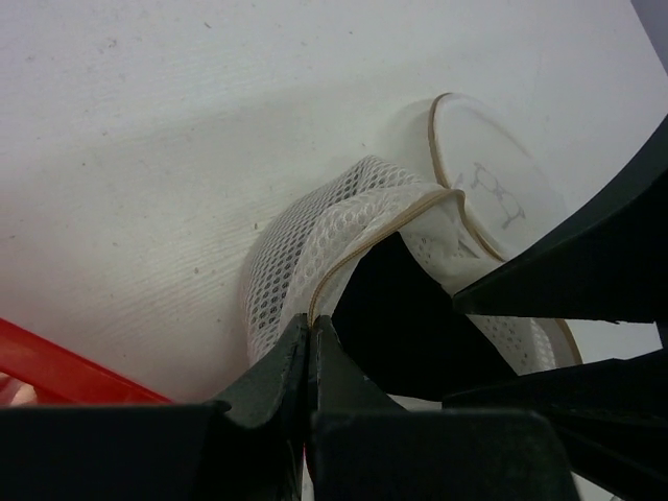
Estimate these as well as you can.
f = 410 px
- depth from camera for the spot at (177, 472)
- Maybe 1.2 in.
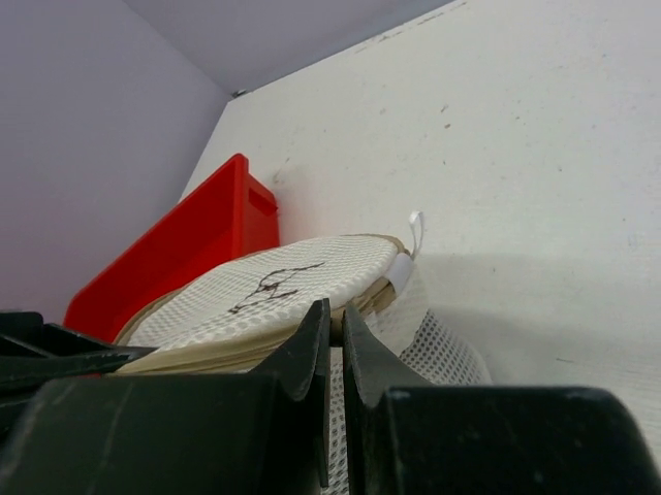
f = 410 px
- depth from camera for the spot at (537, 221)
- Maybe 12.0 in.
